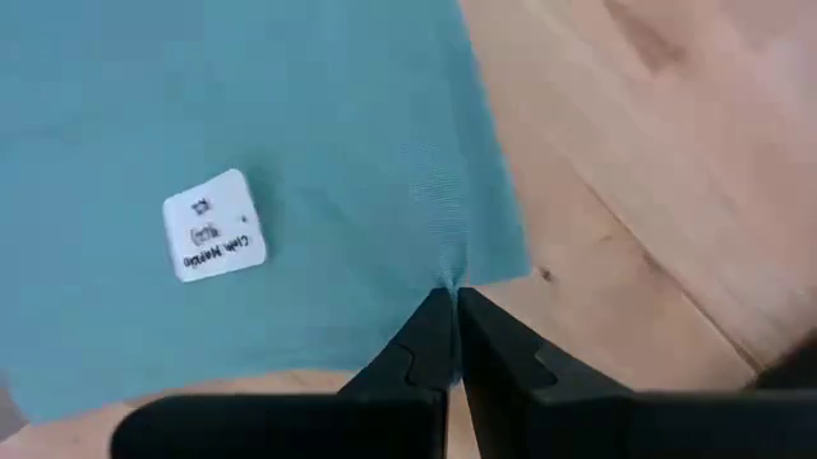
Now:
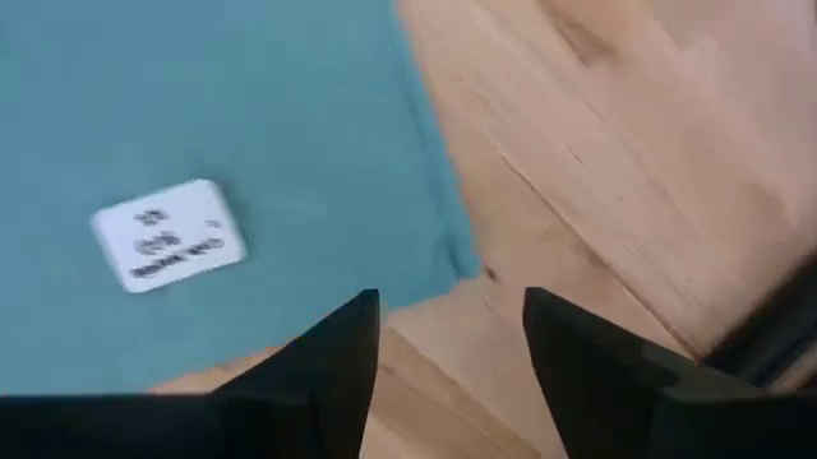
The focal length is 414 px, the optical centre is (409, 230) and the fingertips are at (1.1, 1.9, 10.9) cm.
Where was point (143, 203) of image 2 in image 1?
[197, 192]
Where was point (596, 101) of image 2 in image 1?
[662, 105]
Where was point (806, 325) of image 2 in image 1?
out of view
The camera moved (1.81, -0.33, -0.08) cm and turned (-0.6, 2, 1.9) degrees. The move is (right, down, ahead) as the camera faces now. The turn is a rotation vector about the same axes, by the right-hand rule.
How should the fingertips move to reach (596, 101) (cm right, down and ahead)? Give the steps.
Match in image 1: (662, 105)
Lens distortion: small
Corrected for the turn = (662, 105) rotated by (0.6, -2, -1.9) degrees = (639, 95)
Shift in x = 639 - 596 = 43 px
Pixels from centre = 639 - 409 = 230 px
Depth = (focal length × move right - pixels from centre × move ahead) / shift = (414 × 1.81 - 230 × (-0.08)) / 43 = (749.34 - (-18.4)) / 43 = 767.74 / 43 = 17.9 cm
Right of the camera = (x - centre x) × depth / focal length = (596 - 409) × 17.9 / 414 = 8.1 cm
Down from the camera = (y - centre y) × depth / focal length = (101 - 230) × 17.9 / 414 = -5.6 cm
From the fingertips = (right, down, depth) - fingertips = (8.1, -5.6, 17.9) - (1.1, 1.9, 10.9) = (7.0, -7.5, 7.0) cm
Between the fingers? no
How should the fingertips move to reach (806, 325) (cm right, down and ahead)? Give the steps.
Match in image 1: out of view, so can't triangulate
Depth ≈ 19.1 cm
Right of the camera ≈ 18.5 cm
Down from the camera ≈ 4.4 cm
From the fingertips = (right, down, depth) - fingertips = (18.5, 4.4, 19.1) - (1.1, 1.9, 10.9) = (17.4, 2.5, 8.2) cm
Between the fingers? no
